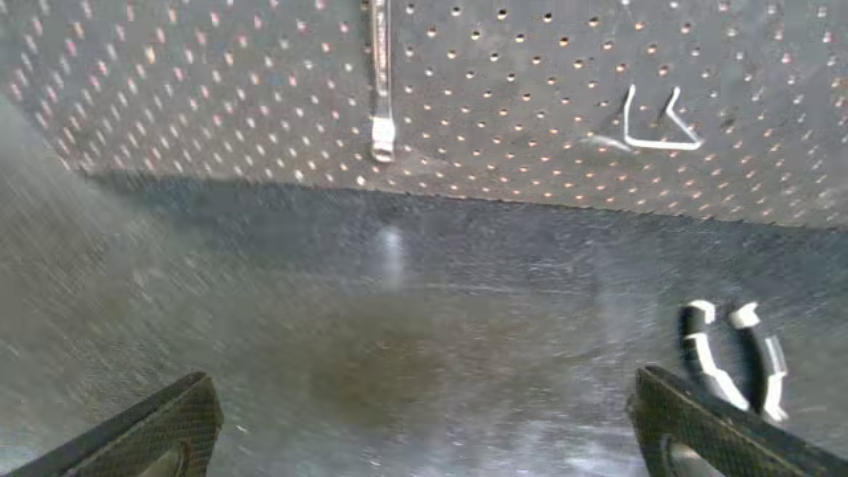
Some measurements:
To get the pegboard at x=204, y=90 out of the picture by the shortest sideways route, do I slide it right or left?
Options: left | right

left

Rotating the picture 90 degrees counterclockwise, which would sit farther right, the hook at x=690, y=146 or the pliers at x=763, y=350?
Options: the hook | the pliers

the pliers

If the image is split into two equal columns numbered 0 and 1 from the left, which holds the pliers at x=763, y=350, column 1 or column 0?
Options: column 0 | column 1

column 1

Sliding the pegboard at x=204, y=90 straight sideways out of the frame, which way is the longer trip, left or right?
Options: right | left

right

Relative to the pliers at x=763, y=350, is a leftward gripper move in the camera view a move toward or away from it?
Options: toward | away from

away from

